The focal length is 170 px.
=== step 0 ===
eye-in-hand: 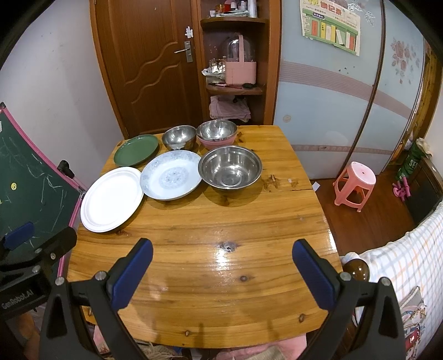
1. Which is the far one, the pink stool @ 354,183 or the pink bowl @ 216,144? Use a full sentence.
Measured from the camera, the farther of the pink stool @ 354,183 and the pink bowl @ 216,144 is the pink stool.
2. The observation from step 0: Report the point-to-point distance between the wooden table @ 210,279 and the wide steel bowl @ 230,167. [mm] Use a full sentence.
Measured in 3D, the distance from the wooden table @ 210,279 to the wide steel bowl @ 230,167 is 287 mm.
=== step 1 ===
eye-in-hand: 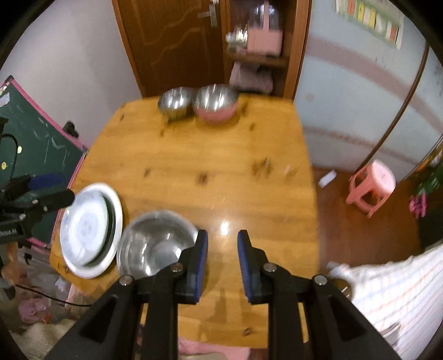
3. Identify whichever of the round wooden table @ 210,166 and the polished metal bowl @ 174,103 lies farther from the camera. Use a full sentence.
Comparing the round wooden table @ 210,166 with the polished metal bowl @ 174,103, the object at greater depth is the polished metal bowl.
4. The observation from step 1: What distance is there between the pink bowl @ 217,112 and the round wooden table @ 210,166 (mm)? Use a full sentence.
Going straight from the pink bowl @ 217,112 to the round wooden table @ 210,166 covers 133 mm.
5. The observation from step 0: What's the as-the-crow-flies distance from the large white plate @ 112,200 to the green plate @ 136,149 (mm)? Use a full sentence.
The large white plate @ 112,200 and the green plate @ 136,149 sit about 214 mm from each other.
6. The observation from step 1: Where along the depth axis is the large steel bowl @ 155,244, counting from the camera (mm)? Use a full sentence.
Judging by eye, the large steel bowl @ 155,244 is 284 mm from the camera.
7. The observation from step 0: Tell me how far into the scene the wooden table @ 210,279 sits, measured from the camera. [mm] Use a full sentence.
The wooden table @ 210,279 lies at roughly 281 mm from the camera.
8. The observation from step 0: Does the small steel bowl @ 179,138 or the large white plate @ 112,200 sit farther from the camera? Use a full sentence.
Comparing the large white plate @ 112,200 and the small steel bowl @ 179,138, the more distant object is the small steel bowl.
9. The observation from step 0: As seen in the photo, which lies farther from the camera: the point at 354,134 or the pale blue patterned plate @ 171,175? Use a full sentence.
Between the point at 354,134 and the pale blue patterned plate @ 171,175, the more distant from the lens is the point at 354,134.
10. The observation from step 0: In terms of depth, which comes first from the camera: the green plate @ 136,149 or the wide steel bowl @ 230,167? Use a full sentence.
Comparing the green plate @ 136,149 with the wide steel bowl @ 230,167, the nearer to the camera is the wide steel bowl.
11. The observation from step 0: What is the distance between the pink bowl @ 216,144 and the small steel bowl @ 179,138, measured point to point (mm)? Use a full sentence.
Measured in 3D, the distance from the pink bowl @ 216,144 to the small steel bowl @ 179,138 is 139 mm.
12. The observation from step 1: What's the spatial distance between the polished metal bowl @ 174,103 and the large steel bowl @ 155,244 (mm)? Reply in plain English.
Straight-line distance, the polished metal bowl @ 174,103 to the large steel bowl @ 155,244: 389 mm.
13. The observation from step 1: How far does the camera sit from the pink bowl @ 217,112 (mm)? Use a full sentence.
Relative to the camera, the pink bowl @ 217,112 sits at a depth of 371 mm.
